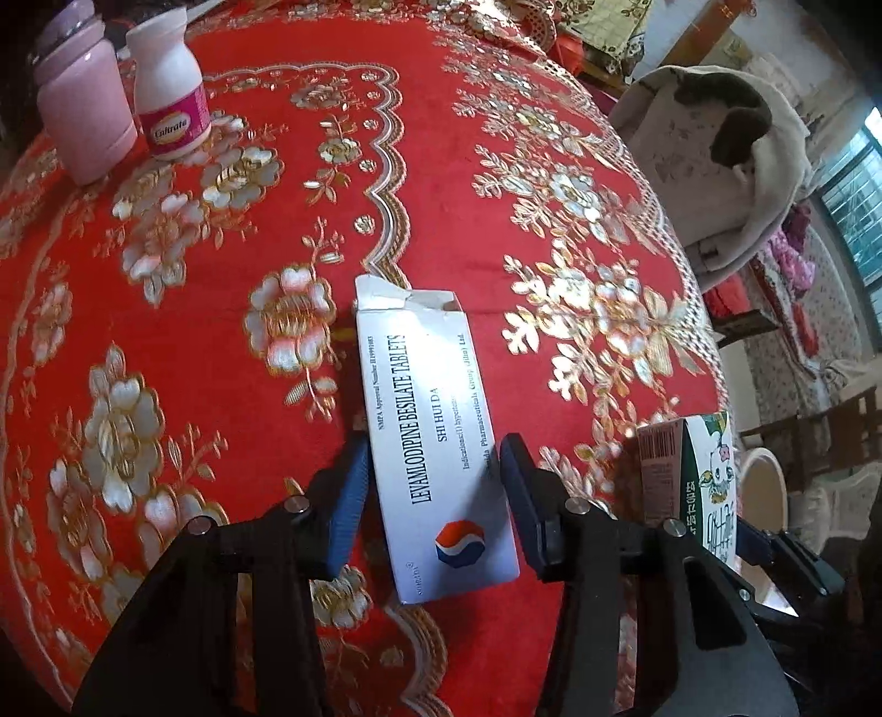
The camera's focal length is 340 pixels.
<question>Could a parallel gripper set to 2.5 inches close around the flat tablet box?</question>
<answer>Yes</answer>
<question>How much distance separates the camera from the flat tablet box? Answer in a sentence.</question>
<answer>The depth is 4.6 inches.</answer>
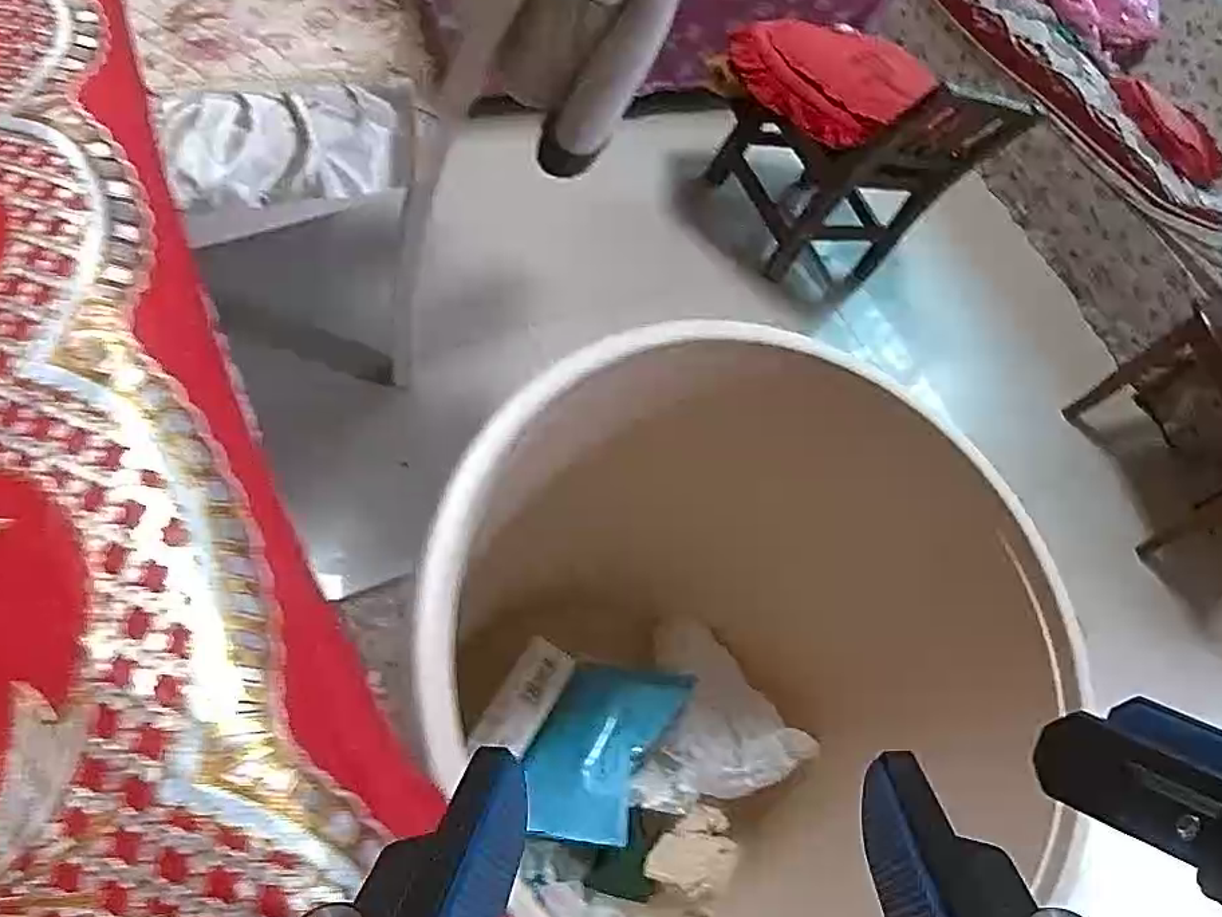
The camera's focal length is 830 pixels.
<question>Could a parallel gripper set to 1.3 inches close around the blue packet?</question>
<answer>No</answer>
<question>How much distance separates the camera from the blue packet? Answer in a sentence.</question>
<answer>The depth is 16.9 inches.</answer>
